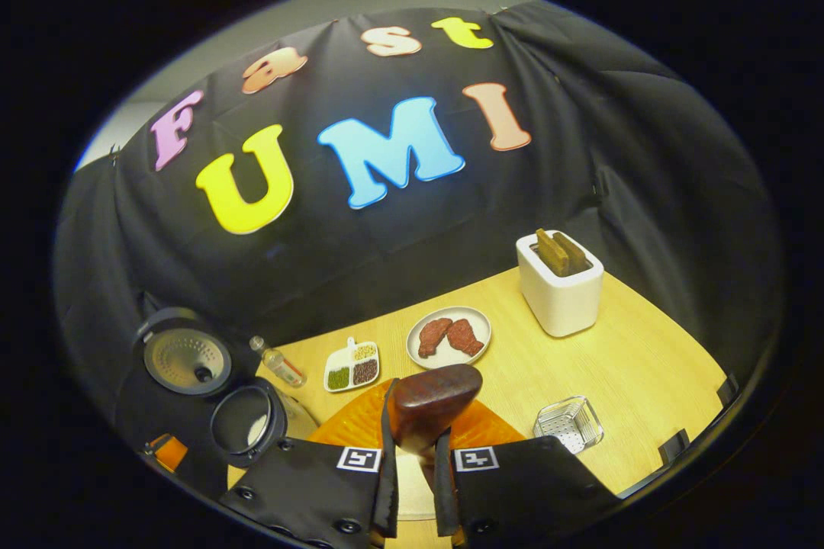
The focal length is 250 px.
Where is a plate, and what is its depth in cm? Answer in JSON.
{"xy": [449, 357], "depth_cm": 51.8}
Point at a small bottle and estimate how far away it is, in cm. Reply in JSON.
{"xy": [293, 376], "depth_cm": 55.6}
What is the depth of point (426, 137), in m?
0.600
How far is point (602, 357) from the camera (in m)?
0.343
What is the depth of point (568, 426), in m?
0.247
